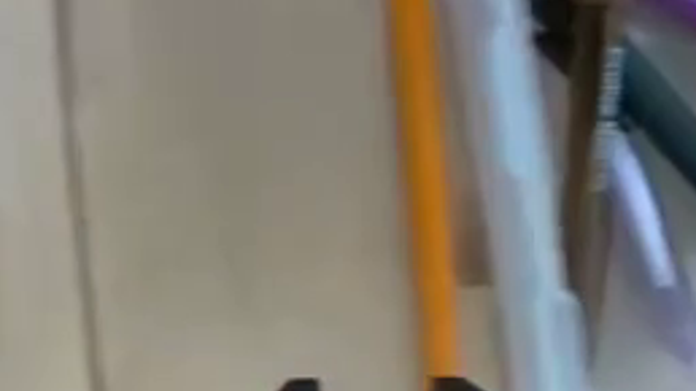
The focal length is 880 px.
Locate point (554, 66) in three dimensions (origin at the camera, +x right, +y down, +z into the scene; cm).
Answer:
(4.2, -2.6, 18.3)

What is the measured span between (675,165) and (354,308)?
7.7 cm

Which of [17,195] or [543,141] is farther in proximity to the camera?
[543,141]

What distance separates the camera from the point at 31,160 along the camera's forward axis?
166 mm

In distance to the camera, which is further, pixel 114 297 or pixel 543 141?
pixel 543 141

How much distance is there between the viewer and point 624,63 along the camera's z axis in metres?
0.180

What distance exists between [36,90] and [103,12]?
2.0 centimetres

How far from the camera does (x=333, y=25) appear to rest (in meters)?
0.182

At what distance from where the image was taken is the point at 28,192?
166 millimetres

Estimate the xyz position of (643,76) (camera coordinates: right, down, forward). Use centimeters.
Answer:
(6.0, -2.4, 18.4)

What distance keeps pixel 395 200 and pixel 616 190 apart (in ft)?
0.172

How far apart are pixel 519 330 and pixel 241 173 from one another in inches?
2.86

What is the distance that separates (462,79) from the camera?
19.1 centimetres

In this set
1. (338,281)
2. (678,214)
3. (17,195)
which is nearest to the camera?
(17,195)

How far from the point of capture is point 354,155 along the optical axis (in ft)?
0.607

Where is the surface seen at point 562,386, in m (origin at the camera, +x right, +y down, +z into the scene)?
(0.050, 0.045, 0.202)

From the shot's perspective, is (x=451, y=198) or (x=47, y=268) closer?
(x=47, y=268)

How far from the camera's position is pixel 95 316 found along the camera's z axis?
0.171 metres

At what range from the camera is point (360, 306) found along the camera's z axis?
0.613ft

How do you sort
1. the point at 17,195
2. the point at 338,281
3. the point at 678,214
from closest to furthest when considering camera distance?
the point at 17,195 < the point at 338,281 < the point at 678,214

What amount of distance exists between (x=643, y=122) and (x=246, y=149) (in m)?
0.083

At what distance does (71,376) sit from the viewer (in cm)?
17.0

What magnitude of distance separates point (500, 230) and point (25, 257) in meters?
0.100
